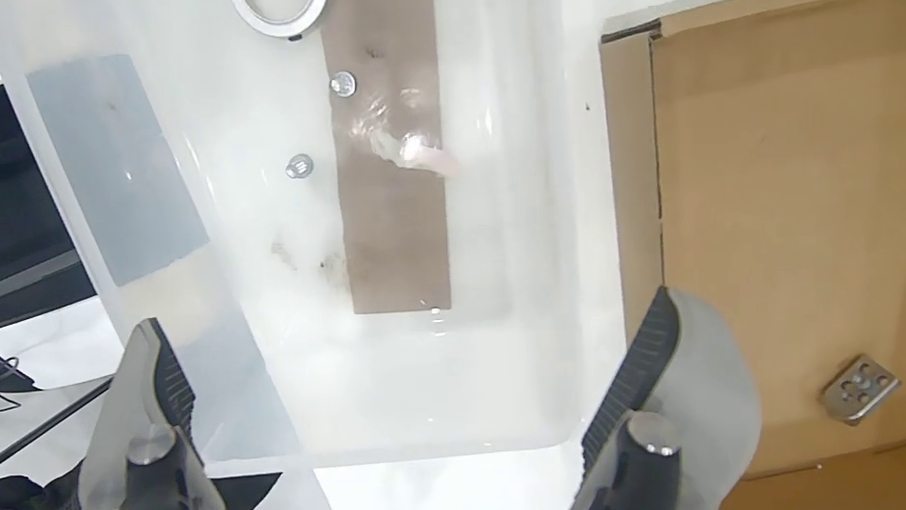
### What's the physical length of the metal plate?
That's around 0.042 metres.

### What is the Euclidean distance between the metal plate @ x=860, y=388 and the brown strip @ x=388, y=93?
Straight line: 0.339 metres.

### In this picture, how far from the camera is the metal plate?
About 0.279 metres.

